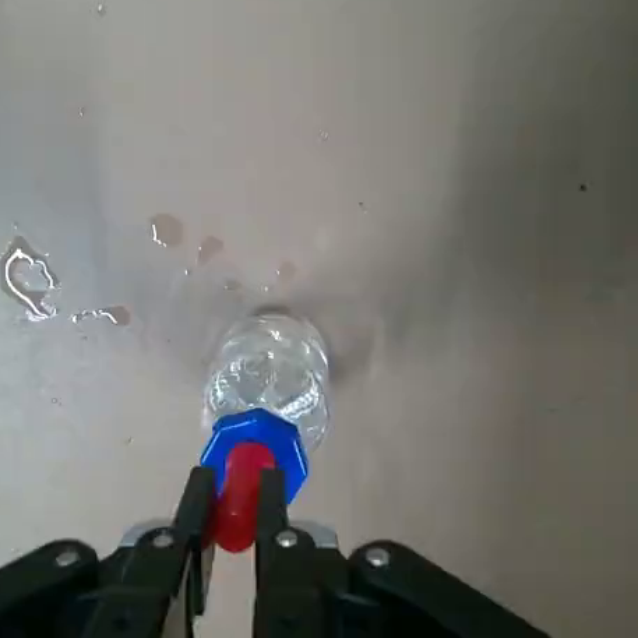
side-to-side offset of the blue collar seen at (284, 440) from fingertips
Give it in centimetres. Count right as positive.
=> 1.3
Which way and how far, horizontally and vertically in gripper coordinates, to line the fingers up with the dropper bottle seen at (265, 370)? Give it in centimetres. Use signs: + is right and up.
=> [0.7, 2.1]
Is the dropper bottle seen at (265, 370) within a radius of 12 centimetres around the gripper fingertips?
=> Yep.
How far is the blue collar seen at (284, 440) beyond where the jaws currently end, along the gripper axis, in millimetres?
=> 21
